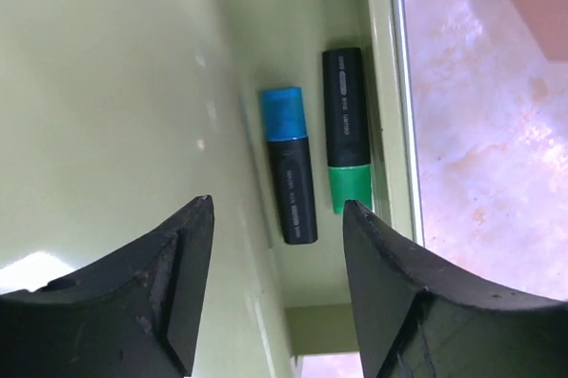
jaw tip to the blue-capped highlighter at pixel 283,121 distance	11.9 cm
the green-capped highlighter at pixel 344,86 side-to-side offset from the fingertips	right 4.3 cm
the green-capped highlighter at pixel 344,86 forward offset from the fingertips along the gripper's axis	11.5 cm
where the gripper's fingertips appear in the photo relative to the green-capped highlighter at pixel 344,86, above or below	below
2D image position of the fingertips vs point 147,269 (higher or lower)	higher
